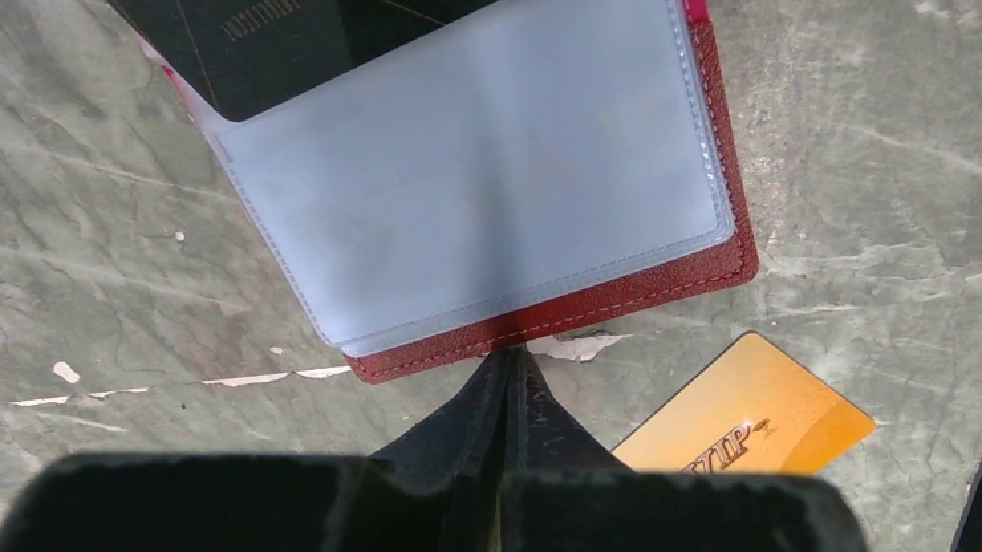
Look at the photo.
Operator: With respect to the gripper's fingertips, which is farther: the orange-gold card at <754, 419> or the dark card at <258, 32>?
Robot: dark card
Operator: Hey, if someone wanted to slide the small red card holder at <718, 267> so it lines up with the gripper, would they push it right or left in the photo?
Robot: left
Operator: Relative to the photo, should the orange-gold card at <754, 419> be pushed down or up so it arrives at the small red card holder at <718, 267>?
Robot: up
